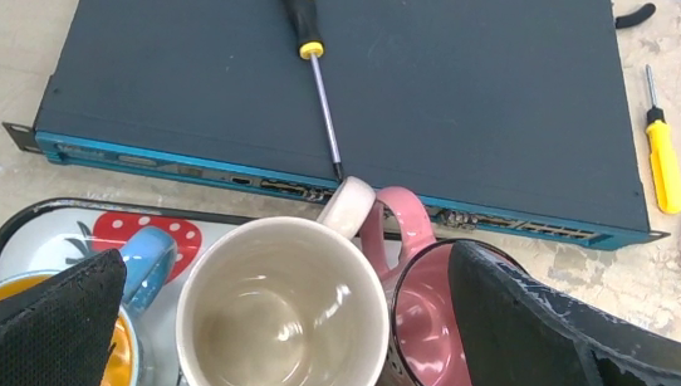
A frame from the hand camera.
[request] From where this photo was taken, how far away is the surface at [155, 48]?
[reply] 366 millimeters or so.
[request] From where this photo was taken, how far away is the surface at [259, 3]?
[reply] 399 millimeters or so.
[request] From where this photo was taken, how far away is the surface at [283, 228]?
[reply] 245 millimeters or so.
[request] From where this photo was taken, how far away is the surface at [201, 84]?
[reply] 366 millimeters or so.
